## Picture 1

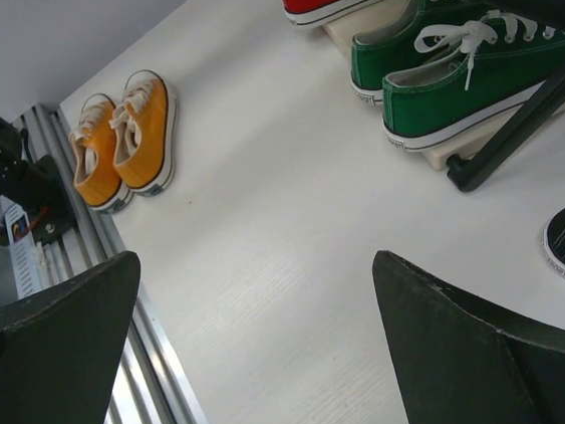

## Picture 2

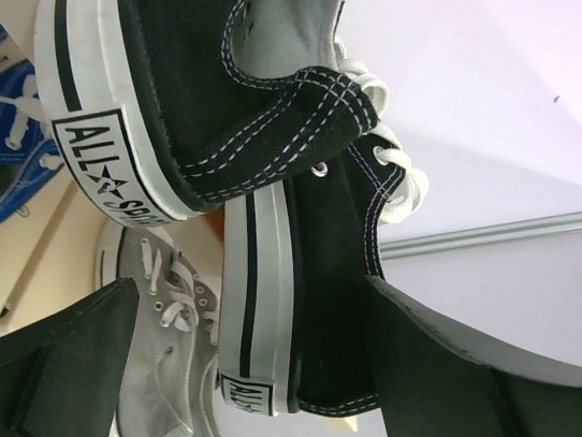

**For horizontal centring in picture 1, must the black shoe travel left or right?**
left

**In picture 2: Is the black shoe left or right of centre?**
left

